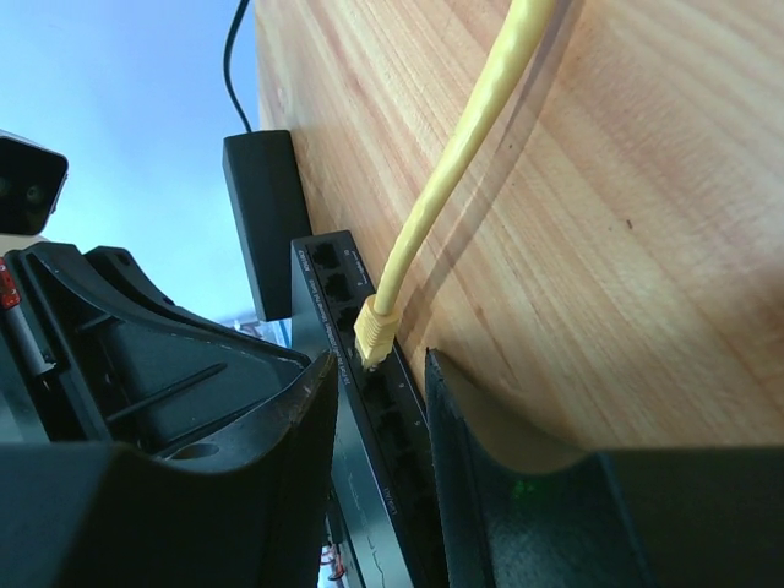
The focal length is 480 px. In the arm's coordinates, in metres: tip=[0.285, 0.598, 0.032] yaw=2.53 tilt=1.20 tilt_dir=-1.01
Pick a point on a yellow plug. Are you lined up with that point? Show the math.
Yellow plug: pixel (374, 327)
Spot straight below the gripper: (383, 356)
Offset right in the picture ≈ -0.001 m
Offset up in the picture ≈ 0.010 m
Picture right, in the arm's axes = (cos(yaw), sin(yaw)) = (cos(2.53), sin(2.53)) = (-0.819, 0.574)
Picture up, in the arm's axes = (-sin(yaw), cos(yaw)) = (-0.574, -0.819)
Move = offset right × picture right + offset up × picture up = -0.001 × (-0.819, 0.574) + 0.010 × (-0.574, -0.819) = (-0.005, -0.009) m
Goal = tip + move = (0.285, 0.598) + (-0.005, -0.009) = (0.280, 0.589) m
Length of the move = √((-0.005)² + (-0.009)²) = 0.010 m
Lined up (within 0.02 m)? 0.010 < 0.02, so yes
